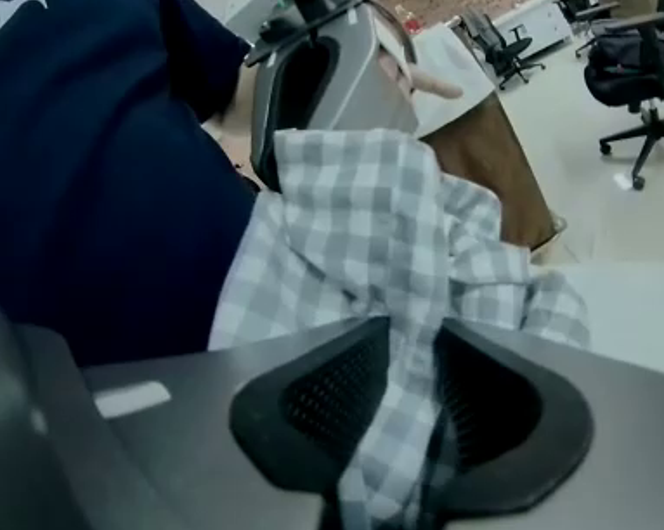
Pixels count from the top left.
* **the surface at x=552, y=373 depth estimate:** 2.2 inches
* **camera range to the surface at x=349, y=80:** 4.3 inches
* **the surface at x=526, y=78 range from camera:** 78.7 inches
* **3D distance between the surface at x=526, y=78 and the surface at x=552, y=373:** 144.3 inches
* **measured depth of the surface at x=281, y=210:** 4.9 inches
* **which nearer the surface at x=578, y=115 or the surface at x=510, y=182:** the surface at x=510, y=182
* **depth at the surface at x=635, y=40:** 11.3 inches
